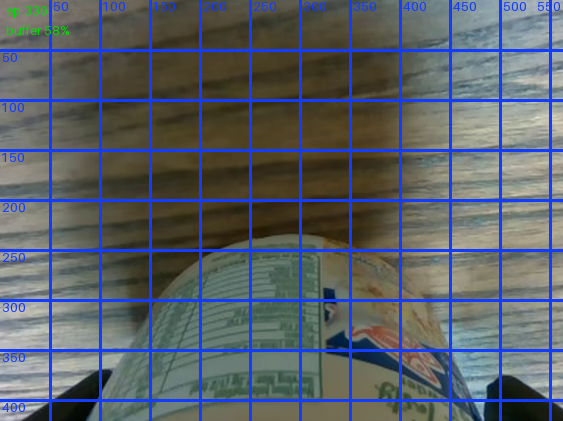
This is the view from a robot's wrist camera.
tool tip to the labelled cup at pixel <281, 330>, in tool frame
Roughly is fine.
5 mm to the left, then 29 mm up, then 16 mm back
